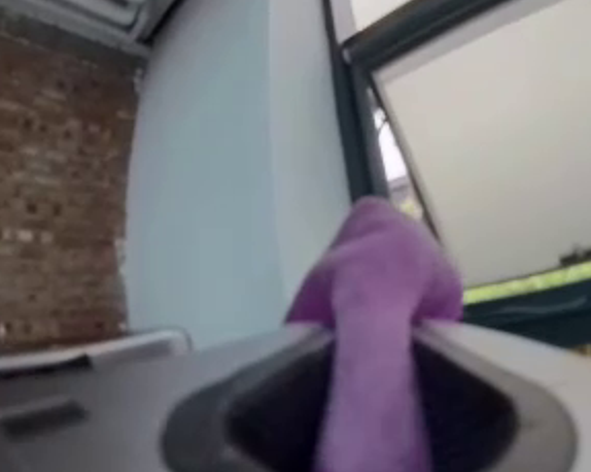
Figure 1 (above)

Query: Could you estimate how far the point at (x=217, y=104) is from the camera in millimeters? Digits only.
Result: 792
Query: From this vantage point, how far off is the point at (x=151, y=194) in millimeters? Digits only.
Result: 1129
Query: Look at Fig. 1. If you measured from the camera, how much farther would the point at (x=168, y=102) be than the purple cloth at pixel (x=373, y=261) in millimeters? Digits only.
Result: 1013
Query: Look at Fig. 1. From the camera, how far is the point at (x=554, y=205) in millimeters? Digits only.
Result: 643
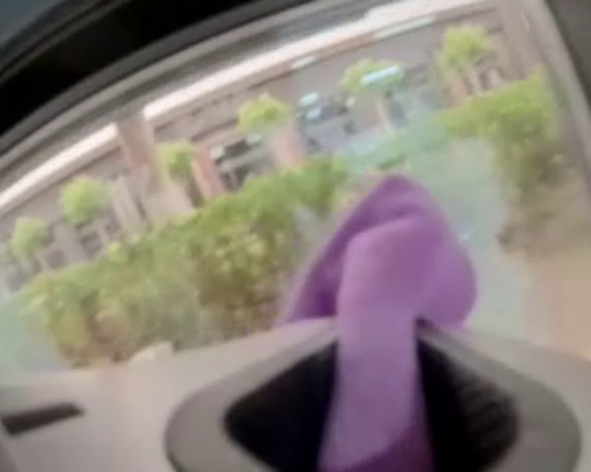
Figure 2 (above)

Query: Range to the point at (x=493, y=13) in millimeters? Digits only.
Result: 135
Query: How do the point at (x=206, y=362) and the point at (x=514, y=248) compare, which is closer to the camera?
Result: point at (x=206, y=362)
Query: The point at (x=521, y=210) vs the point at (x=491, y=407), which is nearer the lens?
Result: point at (x=491, y=407)
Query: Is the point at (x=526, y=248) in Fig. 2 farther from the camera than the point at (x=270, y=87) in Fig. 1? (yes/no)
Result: No
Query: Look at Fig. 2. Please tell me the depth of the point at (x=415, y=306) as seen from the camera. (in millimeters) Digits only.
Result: 104
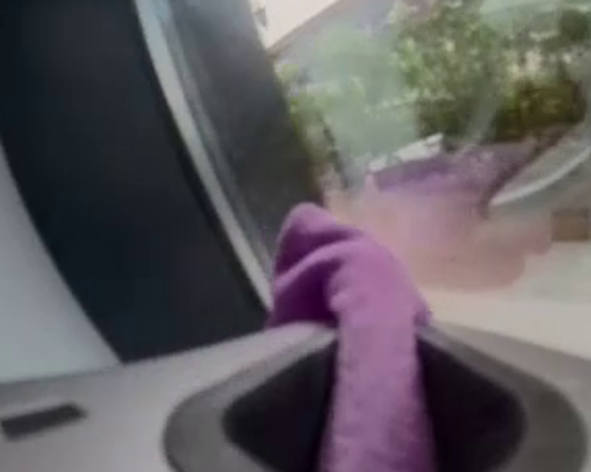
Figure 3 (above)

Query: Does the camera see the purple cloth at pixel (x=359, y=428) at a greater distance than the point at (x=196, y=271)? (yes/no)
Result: No
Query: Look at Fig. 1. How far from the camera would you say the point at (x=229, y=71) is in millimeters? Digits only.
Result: 768
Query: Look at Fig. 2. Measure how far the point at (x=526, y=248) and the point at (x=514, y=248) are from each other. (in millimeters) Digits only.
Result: 10
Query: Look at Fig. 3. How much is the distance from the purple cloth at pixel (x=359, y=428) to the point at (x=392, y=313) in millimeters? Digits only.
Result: 36
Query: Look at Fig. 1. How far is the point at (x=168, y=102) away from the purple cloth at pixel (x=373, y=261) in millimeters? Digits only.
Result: 1250
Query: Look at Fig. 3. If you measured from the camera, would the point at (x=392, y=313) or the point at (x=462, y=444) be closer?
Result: point at (x=462, y=444)
